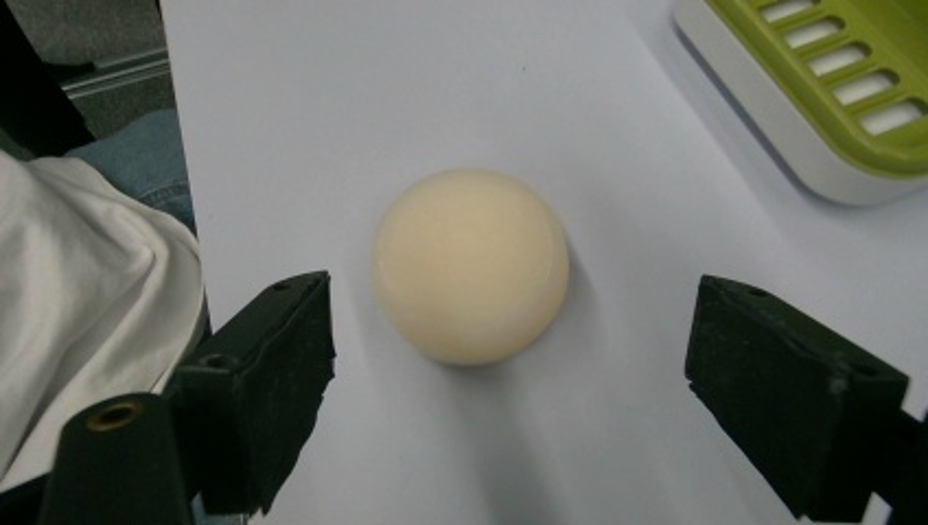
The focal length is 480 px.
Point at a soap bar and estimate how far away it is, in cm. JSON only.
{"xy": [471, 263], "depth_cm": 14.6}
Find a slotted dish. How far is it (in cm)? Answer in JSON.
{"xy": [832, 99], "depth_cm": 16.4}
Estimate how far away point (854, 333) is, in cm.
16.7
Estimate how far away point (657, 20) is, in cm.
22.8
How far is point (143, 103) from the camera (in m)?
1.024
